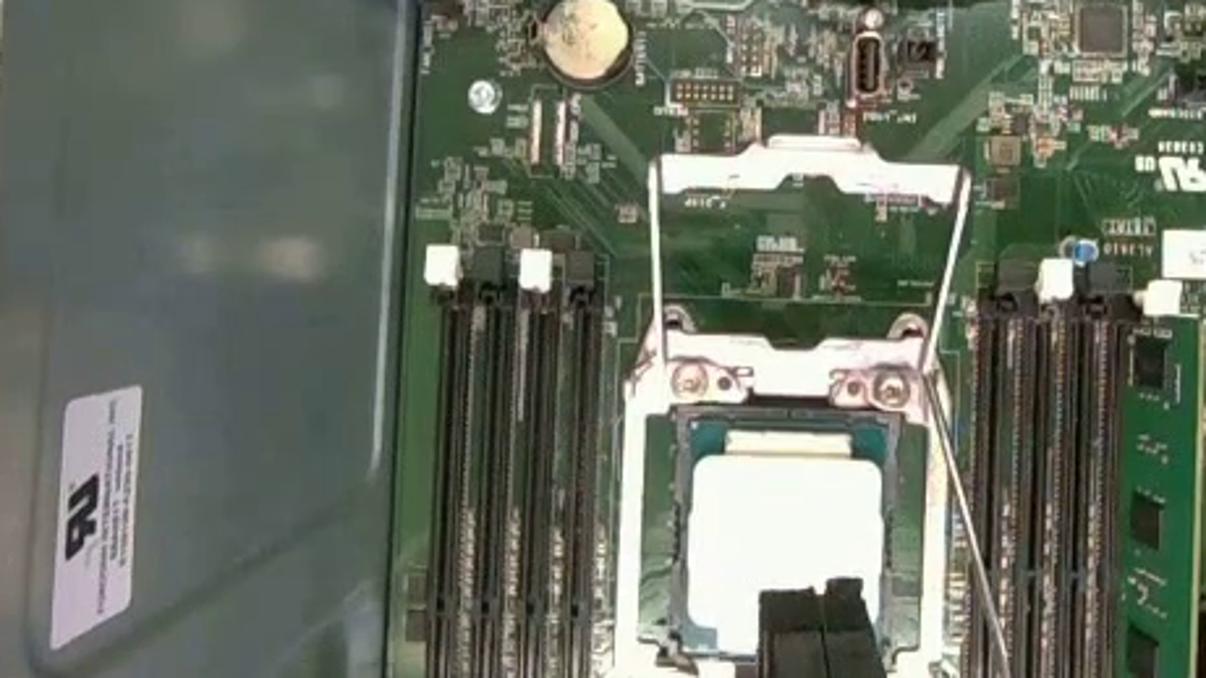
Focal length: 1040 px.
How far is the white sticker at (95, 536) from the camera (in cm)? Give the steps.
True size: about 3.0 cm
Edges: (90, 629), (103, 393)
Size in pixels = sqrt((103 - 90)^2 + (629 - 393)^2) = 236 px
Depth = focal length * true size / size in pixels = 1040 * 3.0 / 236 = 13.2 cm
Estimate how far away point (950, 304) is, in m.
0.24
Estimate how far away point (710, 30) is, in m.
0.25
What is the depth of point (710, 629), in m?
0.23
